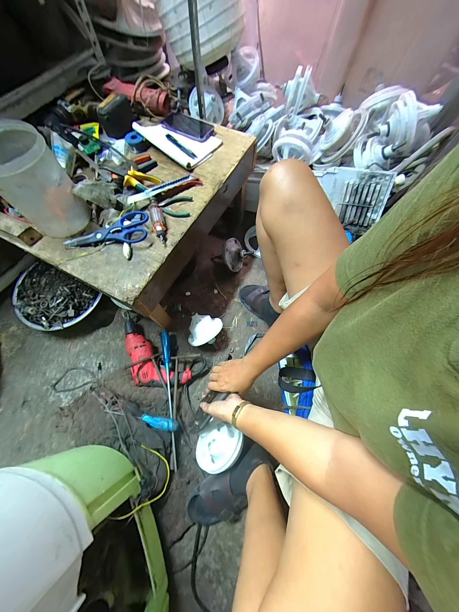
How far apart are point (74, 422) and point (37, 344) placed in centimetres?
30.7

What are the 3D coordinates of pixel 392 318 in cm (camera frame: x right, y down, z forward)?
(15.7, 1.2, 21.0)

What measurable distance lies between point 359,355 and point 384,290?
0.079m

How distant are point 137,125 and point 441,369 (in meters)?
0.837

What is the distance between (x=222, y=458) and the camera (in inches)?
21.82

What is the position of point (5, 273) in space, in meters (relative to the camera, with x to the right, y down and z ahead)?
(-0.797, -0.115, 0.776)

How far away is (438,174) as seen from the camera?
183mm

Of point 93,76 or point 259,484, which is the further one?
point 93,76

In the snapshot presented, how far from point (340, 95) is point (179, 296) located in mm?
983

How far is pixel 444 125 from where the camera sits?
762 mm

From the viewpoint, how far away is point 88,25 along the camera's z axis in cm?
66.0

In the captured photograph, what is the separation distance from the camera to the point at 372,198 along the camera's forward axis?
65.6cm

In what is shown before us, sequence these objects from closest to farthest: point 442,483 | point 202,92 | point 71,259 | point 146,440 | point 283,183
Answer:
point 442,483, point 283,183, point 71,259, point 146,440, point 202,92

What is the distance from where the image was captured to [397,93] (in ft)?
2.290

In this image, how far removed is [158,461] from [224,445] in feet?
0.596

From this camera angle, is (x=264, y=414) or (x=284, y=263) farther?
(x=284, y=263)

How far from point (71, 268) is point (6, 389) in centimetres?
53.0

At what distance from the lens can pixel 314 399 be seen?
0.444 meters

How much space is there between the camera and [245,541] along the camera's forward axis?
14.59 inches

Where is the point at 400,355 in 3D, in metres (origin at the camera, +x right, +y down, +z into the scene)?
(0.163, 0.047, 0.208)

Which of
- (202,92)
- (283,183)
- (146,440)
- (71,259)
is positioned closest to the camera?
(283,183)

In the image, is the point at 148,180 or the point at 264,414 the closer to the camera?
the point at 264,414

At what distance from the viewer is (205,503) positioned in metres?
0.549
